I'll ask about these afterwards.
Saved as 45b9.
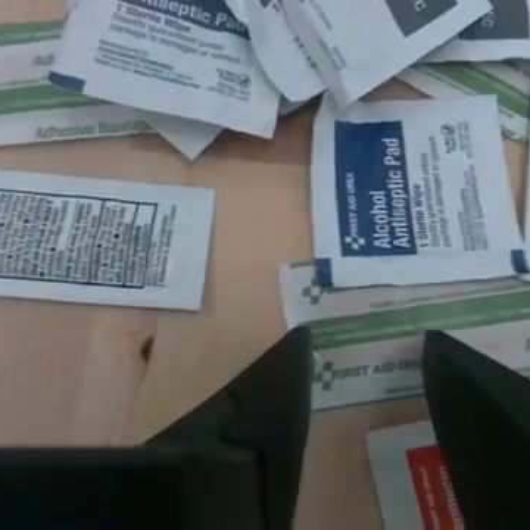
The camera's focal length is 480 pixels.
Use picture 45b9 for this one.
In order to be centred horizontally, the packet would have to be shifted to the left.
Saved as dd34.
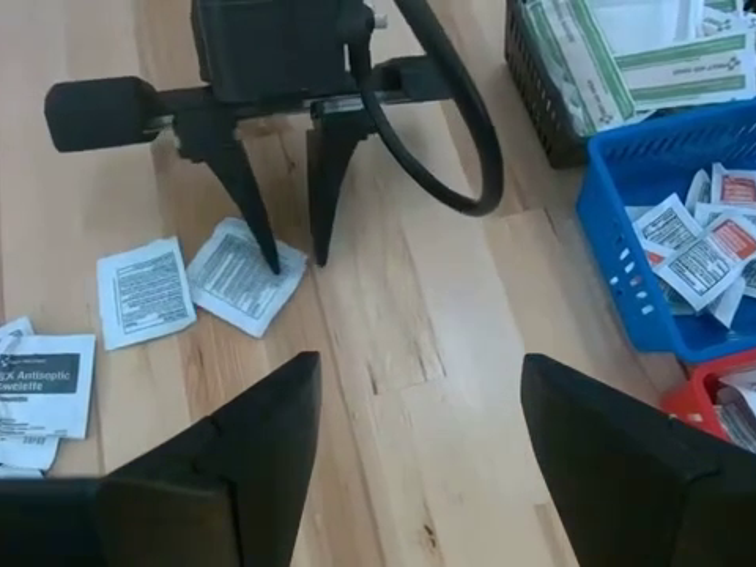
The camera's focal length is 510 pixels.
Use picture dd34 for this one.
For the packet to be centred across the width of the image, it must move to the left.
